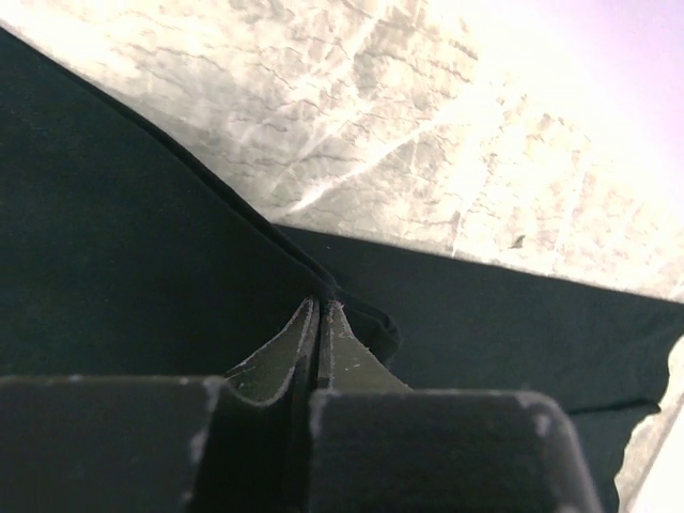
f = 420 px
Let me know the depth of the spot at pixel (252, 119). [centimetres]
18.3 centimetres
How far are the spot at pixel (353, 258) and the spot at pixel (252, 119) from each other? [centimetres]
8.6 centimetres
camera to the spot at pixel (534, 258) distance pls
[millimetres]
300 millimetres
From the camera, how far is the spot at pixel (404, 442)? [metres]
0.031 metres
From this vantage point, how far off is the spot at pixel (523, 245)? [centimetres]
28.9 centimetres
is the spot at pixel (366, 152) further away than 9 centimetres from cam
yes
